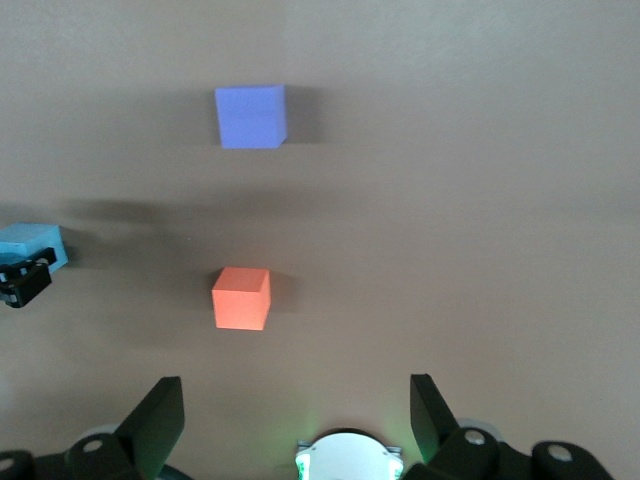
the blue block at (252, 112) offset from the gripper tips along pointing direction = 24.7 centimetres.
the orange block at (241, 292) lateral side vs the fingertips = Left.
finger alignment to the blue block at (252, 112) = Left 5.7 centimetres, then up 16.3 centimetres.
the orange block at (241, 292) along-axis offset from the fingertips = 32.4 centimetres.
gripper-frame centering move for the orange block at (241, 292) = Left 8.9 centimetres, then down 4.2 centimetres.
